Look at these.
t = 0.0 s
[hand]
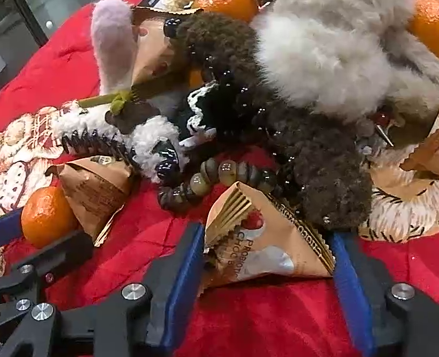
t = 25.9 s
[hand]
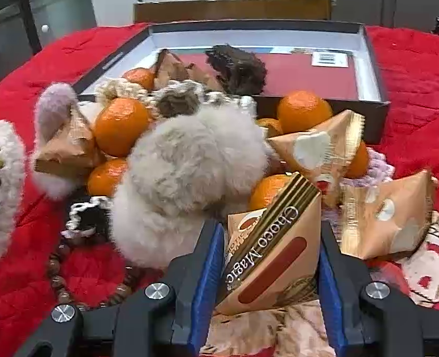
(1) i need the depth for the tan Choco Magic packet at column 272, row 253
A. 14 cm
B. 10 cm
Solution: B. 10 cm
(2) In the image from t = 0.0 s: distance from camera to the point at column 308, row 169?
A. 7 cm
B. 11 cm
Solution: B. 11 cm
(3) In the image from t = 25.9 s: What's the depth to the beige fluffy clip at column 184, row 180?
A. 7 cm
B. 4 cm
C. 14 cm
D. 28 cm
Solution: C. 14 cm
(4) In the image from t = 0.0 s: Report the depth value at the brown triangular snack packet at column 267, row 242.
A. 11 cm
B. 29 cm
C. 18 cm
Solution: A. 11 cm
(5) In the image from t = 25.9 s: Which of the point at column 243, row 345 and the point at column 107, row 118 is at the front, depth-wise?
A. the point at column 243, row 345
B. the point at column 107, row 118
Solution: A. the point at column 243, row 345
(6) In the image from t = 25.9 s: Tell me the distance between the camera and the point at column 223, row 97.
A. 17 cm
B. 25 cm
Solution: A. 17 cm
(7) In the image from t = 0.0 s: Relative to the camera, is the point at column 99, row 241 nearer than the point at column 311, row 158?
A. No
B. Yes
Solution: A. No
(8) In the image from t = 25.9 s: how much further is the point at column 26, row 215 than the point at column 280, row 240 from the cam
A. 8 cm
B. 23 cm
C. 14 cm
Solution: C. 14 cm
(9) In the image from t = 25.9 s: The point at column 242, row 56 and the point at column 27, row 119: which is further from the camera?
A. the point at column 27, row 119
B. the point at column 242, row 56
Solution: A. the point at column 27, row 119
